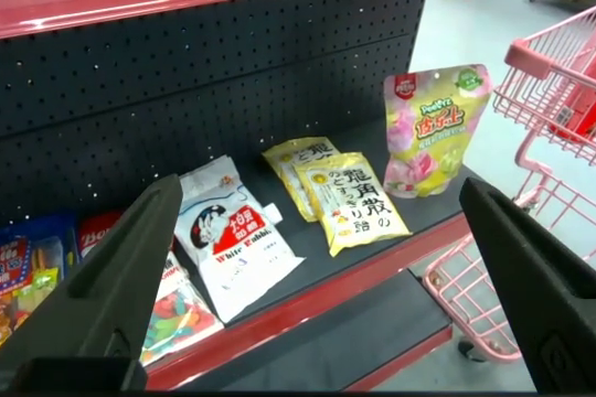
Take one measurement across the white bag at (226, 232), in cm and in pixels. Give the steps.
Actual span ~ 12.2 cm
Edge pixels: (191, 258), (262, 207)
Span in pixels = sqrt((262 - 191)**2 + (258 - 207)**2) = 87 px
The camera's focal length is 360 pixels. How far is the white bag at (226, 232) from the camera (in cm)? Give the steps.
Distance = focal length * actual span / span in pixels = 360 * 12.2 / 87 = 50.5 cm
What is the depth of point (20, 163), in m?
0.480
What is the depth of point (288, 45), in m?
0.567
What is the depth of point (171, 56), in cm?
49.2
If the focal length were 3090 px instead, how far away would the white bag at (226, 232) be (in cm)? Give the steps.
Distance = focal length * actual span / span in pixels = 3090 * 12.2 / 87 = 433.3 cm
